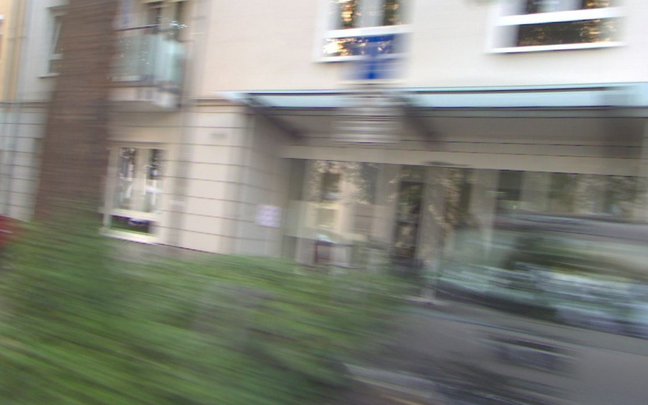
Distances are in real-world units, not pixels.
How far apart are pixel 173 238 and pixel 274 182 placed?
2.28m

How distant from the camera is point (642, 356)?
2400 mm

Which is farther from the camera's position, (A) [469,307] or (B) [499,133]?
(B) [499,133]

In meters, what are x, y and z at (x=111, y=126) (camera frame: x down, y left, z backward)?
(-0.48, 1.38, -3.55)

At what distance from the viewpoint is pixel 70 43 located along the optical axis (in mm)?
3460

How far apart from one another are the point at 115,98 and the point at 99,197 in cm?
64

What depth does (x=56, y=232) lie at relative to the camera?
11.1 ft

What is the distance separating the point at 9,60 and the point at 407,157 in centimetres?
1034

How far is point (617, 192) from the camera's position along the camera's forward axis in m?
11.0

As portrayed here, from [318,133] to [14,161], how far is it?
7895 mm

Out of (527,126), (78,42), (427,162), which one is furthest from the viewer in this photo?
(427,162)

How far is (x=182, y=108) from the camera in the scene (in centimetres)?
1092

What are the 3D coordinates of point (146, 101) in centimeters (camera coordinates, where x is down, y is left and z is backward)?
(-181, 331, -1024)

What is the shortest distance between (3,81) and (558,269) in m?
14.1

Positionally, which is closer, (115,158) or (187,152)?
(115,158)

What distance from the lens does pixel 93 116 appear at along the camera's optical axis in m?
3.46

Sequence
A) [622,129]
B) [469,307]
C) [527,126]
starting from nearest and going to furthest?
[469,307] → [622,129] → [527,126]

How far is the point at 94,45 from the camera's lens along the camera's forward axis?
3.52 metres

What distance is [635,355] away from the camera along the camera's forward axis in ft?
7.80

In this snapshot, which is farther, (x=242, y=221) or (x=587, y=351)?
(x=242, y=221)

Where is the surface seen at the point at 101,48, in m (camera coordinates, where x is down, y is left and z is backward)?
(-0.95, 1.43, -3.53)

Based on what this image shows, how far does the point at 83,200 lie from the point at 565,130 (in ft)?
23.7

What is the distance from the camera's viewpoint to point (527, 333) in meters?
2.51
